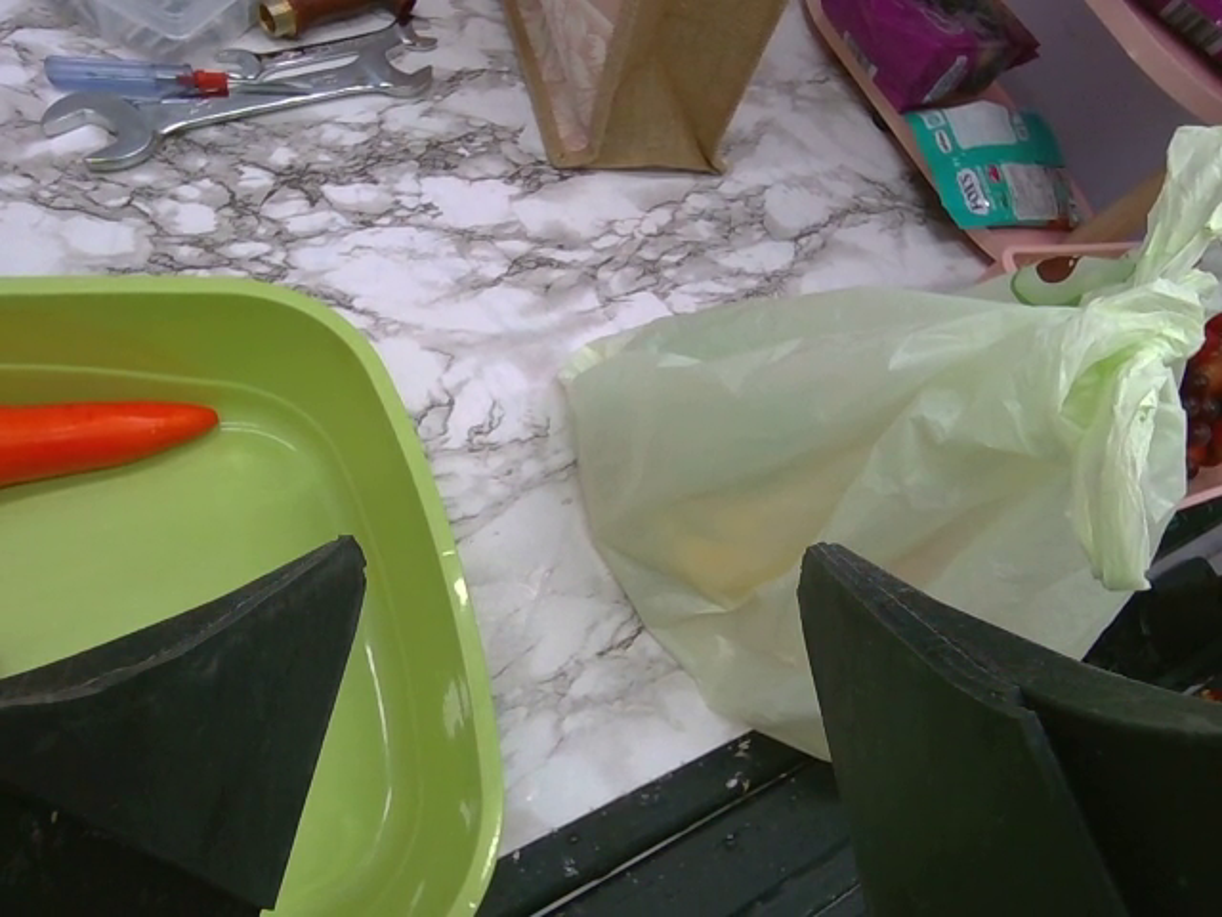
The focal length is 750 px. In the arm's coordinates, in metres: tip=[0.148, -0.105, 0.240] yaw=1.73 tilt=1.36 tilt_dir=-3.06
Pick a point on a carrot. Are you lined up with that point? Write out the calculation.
Carrot: at (48, 440)
Going straight down, the gripper lands at: (447, 699)
Gap right in the image ≈ -0.169 m
Gap up in the image ≈ 0.099 m
Image right, in the arm's axes = (cos(yaw), sin(yaw)) = (cos(1.73), sin(1.73)) = (-0.159, 0.987)
Image up, in the arm's axes = (-sin(yaw), cos(yaw)) = (-0.987, -0.159)
Move = gap right × image right + gap up × image up = -0.169 × (-0.159, 0.987) + 0.099 × (-0.987, -0.159) = (-0.071, -0.183) m
Goal = tip + move = (0.148, -0.105) + (-0.071, -0.183) = (0.077, -0.288) m
Length of the move = √((-0.071)² + (-0.183)²) = 0.196 m
Lined up (within 0.02 m)? 0.196 ≥ 0.02, so no
